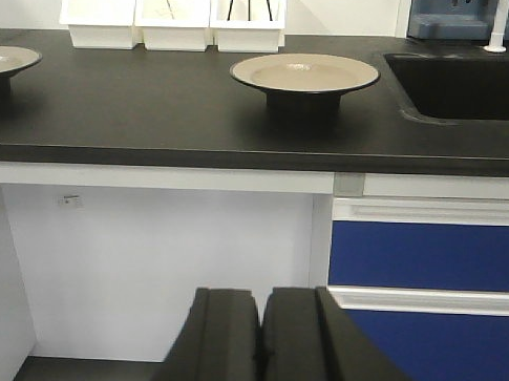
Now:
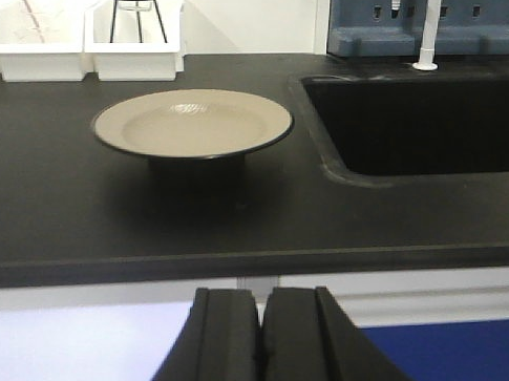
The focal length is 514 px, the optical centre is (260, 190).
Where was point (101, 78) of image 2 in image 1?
[219, 49]
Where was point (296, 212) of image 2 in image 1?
[379, 135]
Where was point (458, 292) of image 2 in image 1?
[501, 201]
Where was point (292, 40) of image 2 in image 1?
[376, 25]
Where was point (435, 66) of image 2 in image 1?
[503, 49]
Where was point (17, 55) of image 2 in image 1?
[157, 28]
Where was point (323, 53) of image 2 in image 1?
[404, 36]
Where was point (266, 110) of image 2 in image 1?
[357, 69]
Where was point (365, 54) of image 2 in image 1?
[441, 36]
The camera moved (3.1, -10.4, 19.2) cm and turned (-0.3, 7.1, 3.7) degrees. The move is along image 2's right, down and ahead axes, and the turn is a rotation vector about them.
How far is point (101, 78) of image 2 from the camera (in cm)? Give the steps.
Same point in image 1: (219, 49)
Lens distortion: small
With the camera's turn undone = (219, 49) rotated by (0.3, -7.1, -3.7) degrees = (144, 48)
Shift in x = 144 − 101 = 43 px
Pixels from centre = 144 − 260 = -116 px
Depth = (focal length × move right − pixels from centre × move ahead) ÷ shift = (514 × 3.1 − (-116) × 19.2) ÷ 43 = (1593.4 − (-2227.2)) ÷ 43 = 3820.6 ÷ 43 = 88.9 cm
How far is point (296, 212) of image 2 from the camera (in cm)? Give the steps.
Same point in image 1: (379, 135)
Lens distortion: small
With the camera's turn undone = (379, 135) rotated by (0.3, -7.1, -3.7) degrees = (310, 128)
Shift in y = 128 − 212 = -84 px
Pixels from centre = 128 − 190 = -62 px
Depth = (focal length × move down − pixels from centre × move ahead) ÷ shift = (514 × (-10.4) − (-62) × 19.2) ÷ (-84) = (-5345.6 − (-1190.4)) ÷ (-84) = -4155.2 ÷ (-84) = 49.5 cm
